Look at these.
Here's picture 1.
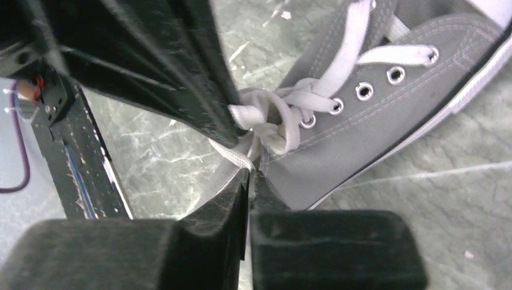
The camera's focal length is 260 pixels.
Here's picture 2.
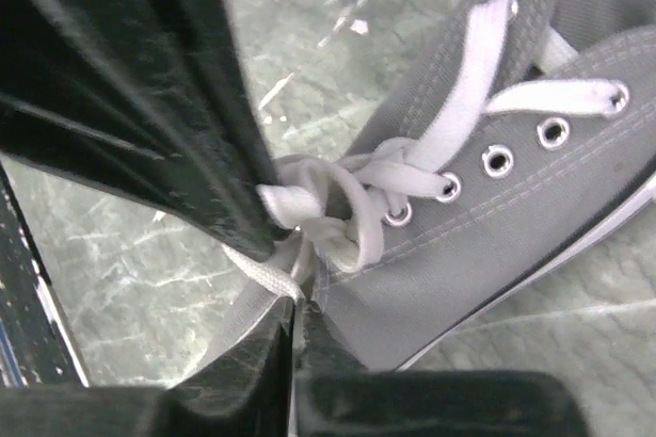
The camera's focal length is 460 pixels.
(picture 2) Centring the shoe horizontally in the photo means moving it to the left.
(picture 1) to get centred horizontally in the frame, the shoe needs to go left.
